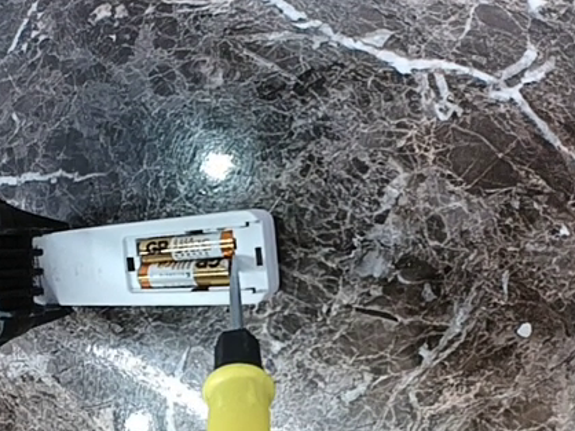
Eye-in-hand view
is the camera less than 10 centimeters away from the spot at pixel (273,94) No
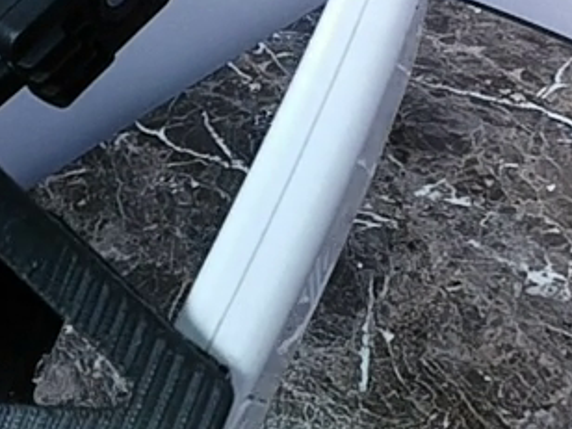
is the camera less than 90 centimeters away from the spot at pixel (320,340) Yes
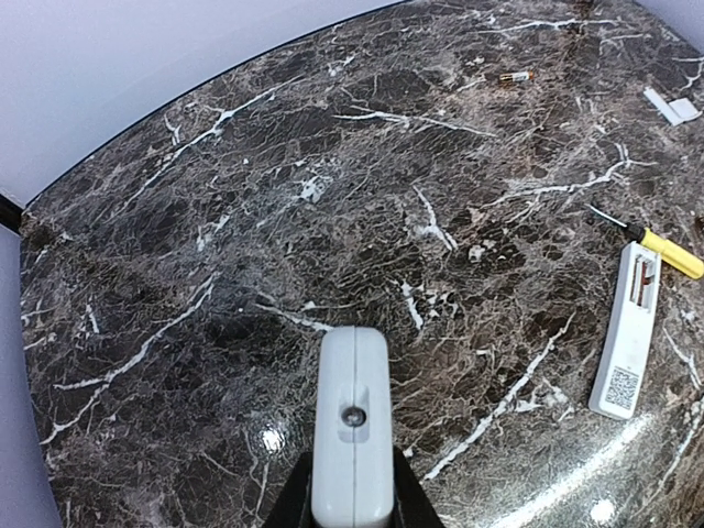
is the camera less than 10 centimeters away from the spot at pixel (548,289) No
